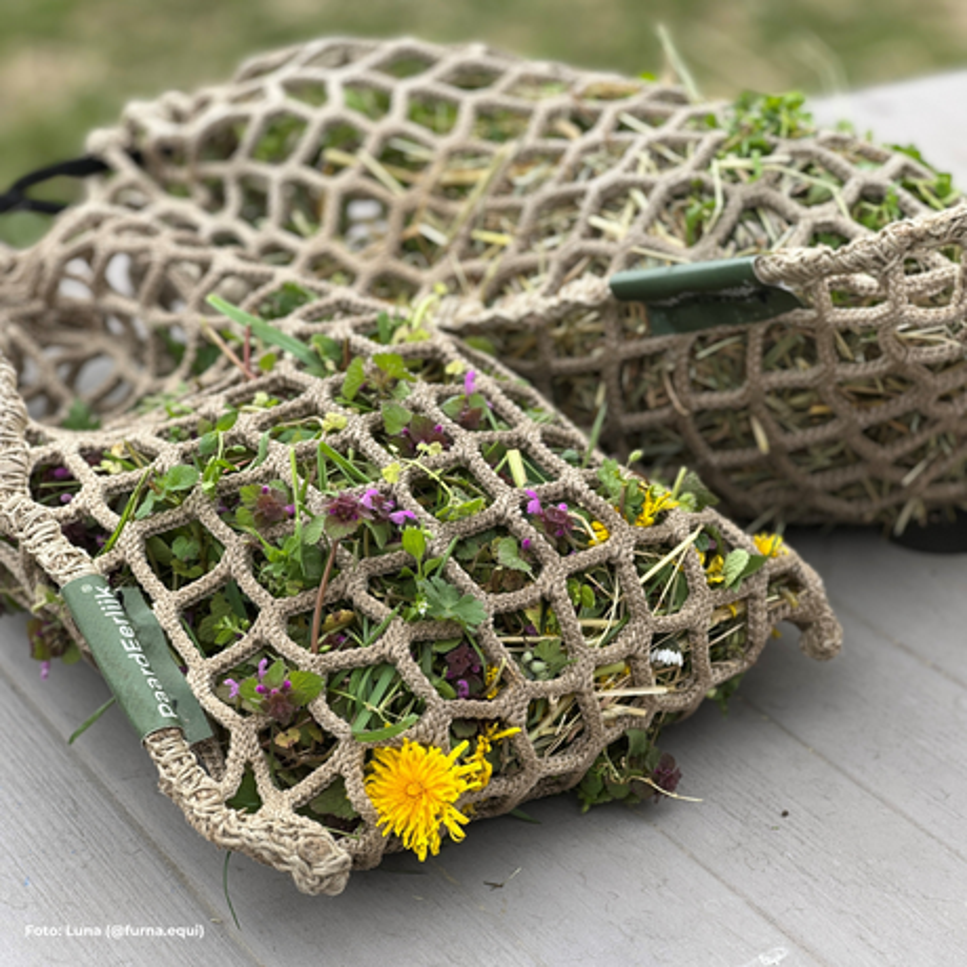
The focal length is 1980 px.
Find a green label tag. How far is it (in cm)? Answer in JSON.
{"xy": [135, 659], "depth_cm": 65.6}
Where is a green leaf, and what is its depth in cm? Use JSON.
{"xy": [453, 604], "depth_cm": 65.4}
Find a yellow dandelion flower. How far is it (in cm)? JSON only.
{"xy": [421, 793], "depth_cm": 63.7}
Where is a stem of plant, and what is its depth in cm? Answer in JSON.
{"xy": [320, 598], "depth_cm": 65.0}
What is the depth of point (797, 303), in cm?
74.2
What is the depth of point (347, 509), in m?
0.655
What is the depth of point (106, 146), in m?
0.950
